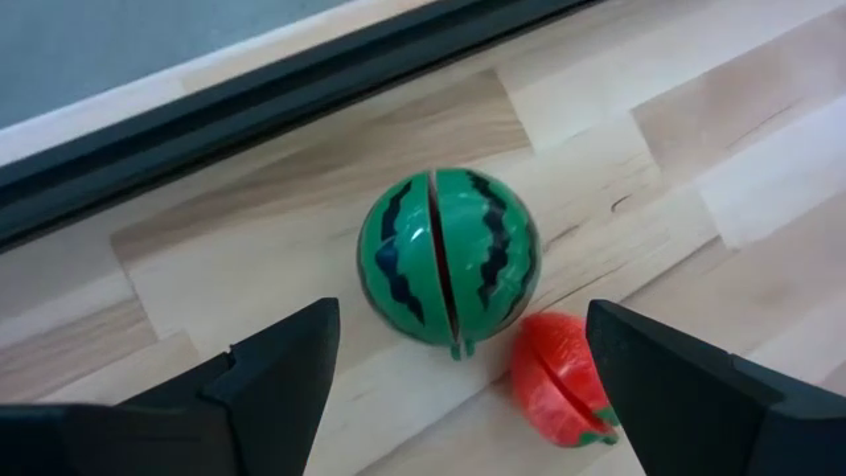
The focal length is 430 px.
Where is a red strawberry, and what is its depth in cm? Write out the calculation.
Position in the image: (563, 378)
Opposite edges: (534, 314), (578, 446)
Size in the image = √((578 - 534)² + (446 - 314)²) = 139 px
Real size ≈ 4.9 cm
Depth = focal length × real size / size in the image = 430 × 4.9 / 139 = 15.2 cm
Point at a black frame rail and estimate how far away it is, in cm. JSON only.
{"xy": [265, 113], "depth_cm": 15.7}
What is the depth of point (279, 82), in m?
0.16
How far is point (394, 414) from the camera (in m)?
0.17
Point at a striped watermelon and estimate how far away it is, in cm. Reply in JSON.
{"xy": [447, 275], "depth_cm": 12.4}
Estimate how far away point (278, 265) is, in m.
0.17
